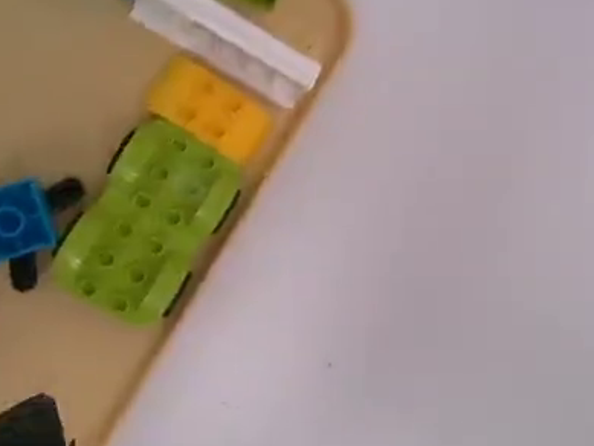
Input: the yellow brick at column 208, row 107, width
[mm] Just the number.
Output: 33
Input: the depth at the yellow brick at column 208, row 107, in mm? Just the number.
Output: 304
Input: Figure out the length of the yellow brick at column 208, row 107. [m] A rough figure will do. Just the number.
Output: 0.06
